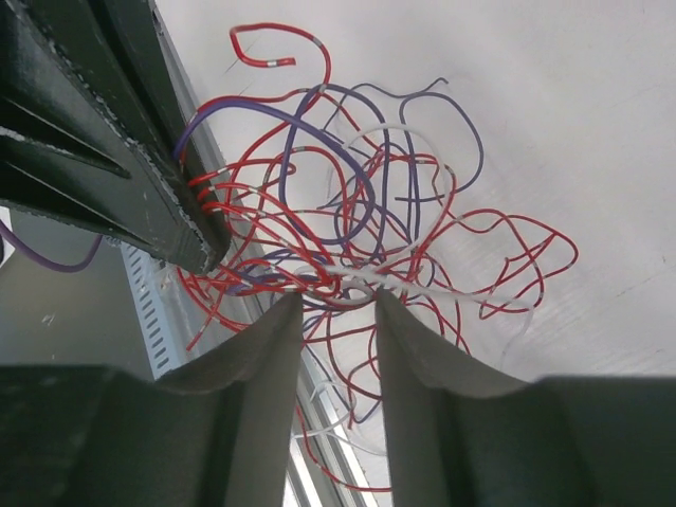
the spot at (x=450, y=68) depth value - 30.4 cm.
the spot at (x=570, y=346) to the spot at (x=109, y=274) dist - 45.9 cm.
less depth (the spot at (x=109, y=274) vs the spot at (x=570, y=346)) - The spot at (x=570, y=346).
the spot at (x=229, y=146) distance to camera - 40.7 cm.
